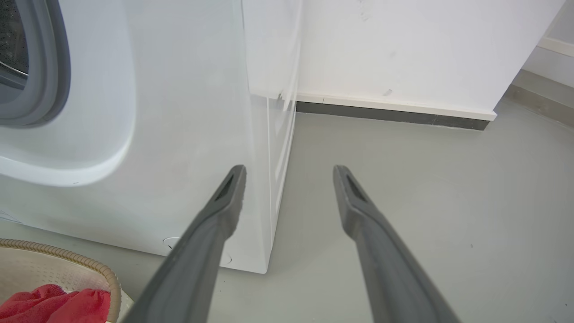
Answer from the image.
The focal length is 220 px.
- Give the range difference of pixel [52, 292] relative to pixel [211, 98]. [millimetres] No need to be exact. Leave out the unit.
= 145
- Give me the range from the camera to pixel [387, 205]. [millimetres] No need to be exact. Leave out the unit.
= 548
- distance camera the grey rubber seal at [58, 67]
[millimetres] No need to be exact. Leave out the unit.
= 172
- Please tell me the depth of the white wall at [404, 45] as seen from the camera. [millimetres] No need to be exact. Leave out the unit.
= 635
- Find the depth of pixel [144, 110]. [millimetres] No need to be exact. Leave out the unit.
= 165
